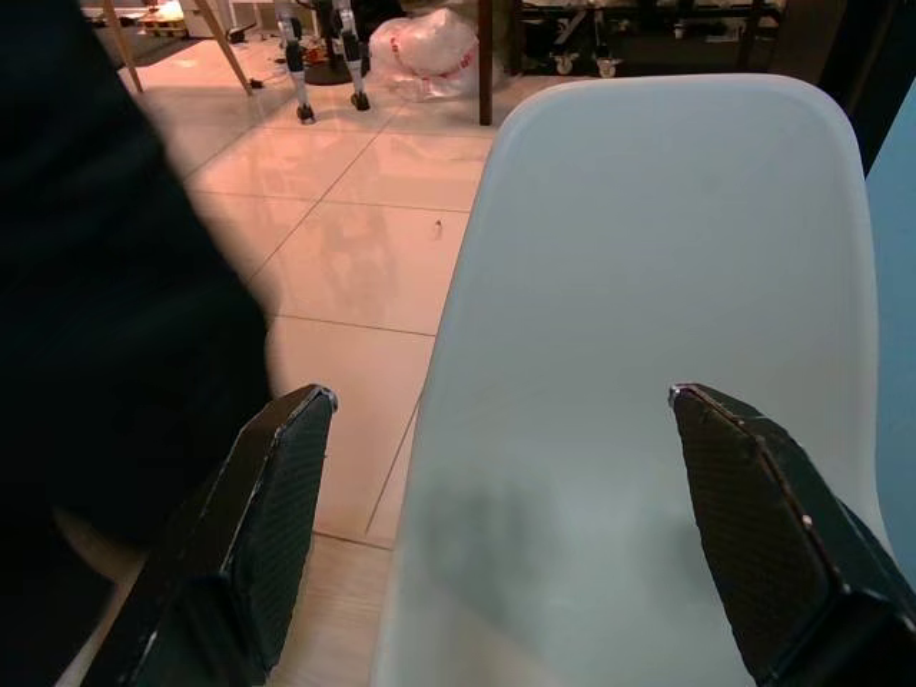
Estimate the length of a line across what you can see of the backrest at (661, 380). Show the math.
Actual size ≈ 31.3 cm
Edge pixels: (425, 380), (878, 380)
Apparent size = 878 - 425 = 453 px
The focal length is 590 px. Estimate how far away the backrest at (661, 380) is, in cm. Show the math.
Distance = focal length * actual size / apparent size = 590 * 31.3 / 453 = 40.8 cm
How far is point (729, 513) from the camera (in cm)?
8.6
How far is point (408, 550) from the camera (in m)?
0.47
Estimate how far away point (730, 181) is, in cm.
38.6
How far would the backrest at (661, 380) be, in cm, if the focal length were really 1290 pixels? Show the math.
Distance = focal length * actual size / apparent size = 1290 * 31.3 / 453 = 89.1 cm
